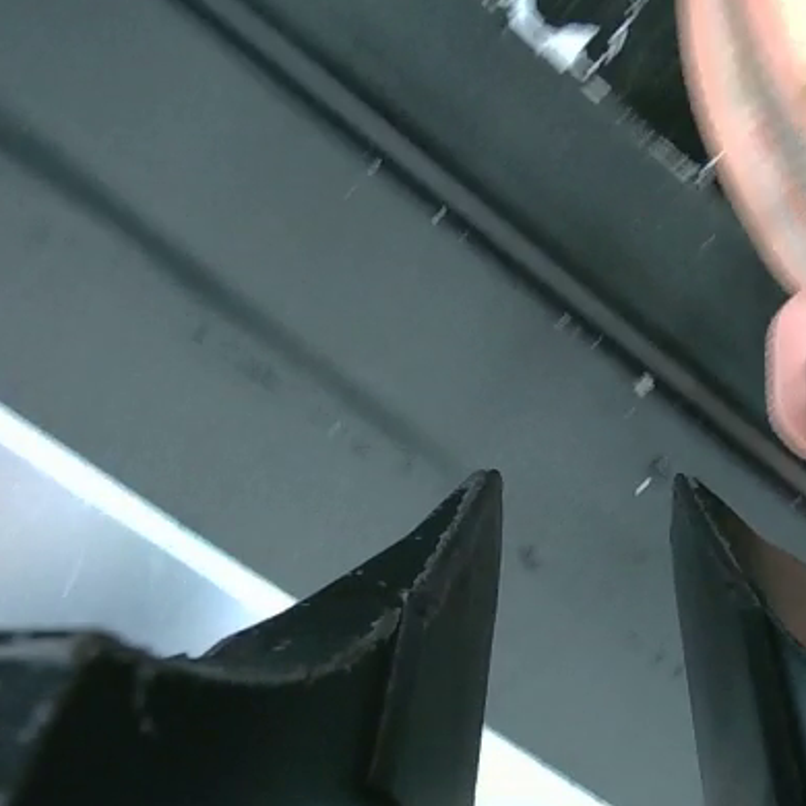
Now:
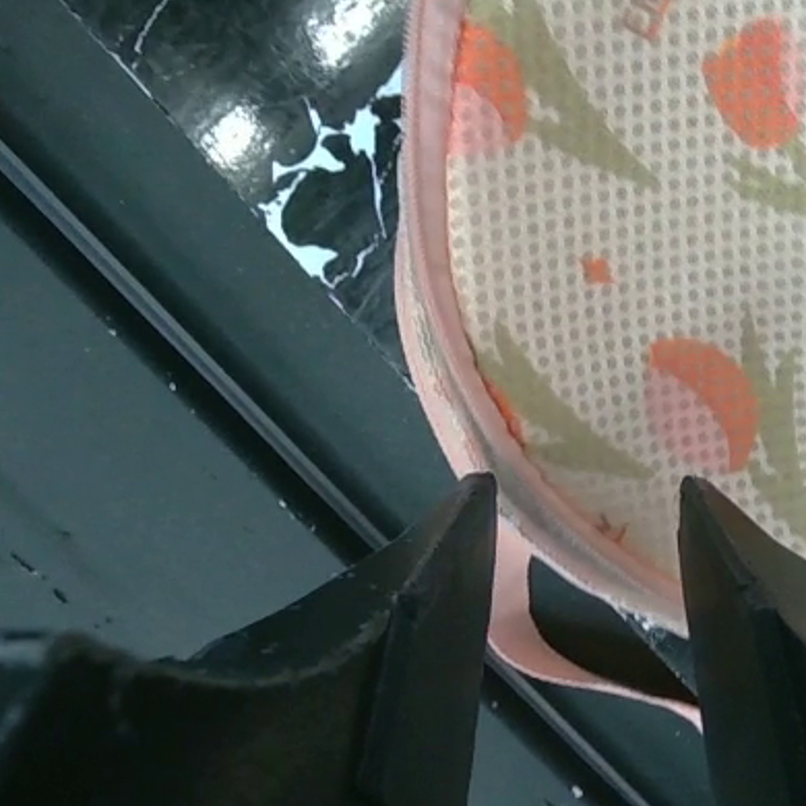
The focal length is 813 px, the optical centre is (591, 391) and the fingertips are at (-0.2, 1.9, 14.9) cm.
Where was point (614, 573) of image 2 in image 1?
out of view
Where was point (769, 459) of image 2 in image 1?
out of view
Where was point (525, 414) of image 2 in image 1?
out of view
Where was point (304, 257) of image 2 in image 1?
[560, 46]
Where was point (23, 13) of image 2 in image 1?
out of view
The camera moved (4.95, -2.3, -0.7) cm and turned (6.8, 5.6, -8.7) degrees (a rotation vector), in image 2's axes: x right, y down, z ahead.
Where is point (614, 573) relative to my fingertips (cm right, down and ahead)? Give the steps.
In image 1: out of view, so can't triangulate
Depth ≈ 15.8 cm
Right of the camera = (x − centre x) × depth ÷ focal length = (614 − 591) × 15.8 ÷ 813 = 0.4 cm
Down from the camera = (y − centre y) × depth ÷ focal length = (573 − 391) × 15.8 ÷ 813 = 3.5 cm
Offset = (right, down, depth) − fingertips = (0.4, 3.5, 15.8) − (-0.2, 1.9, 14.9) = (0.6, 1.6, 0.9) cm
Between the fingers? maybe
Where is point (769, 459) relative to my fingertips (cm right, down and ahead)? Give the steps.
In image 1: out of view, so can't triangulate
Depth ≈ 16.1 cm
Right of the camera = (x − centre x) × depth ÷ focal length = (769 − 591) × 16.1 ÷ 813 = 3.5 cm
Down from the camera = (y − centre y) × depth ÷ focal length = (459 − 391) × 16.1 ÷ 813 = 1.3 cm
Offset = (right, down, depth) − fingertips = (3.5, 1.3, 16.1) − (-0.2, 1.9, 14.9) = (3.7, -0.6, 1.2) cm
Between the fingers? maybe
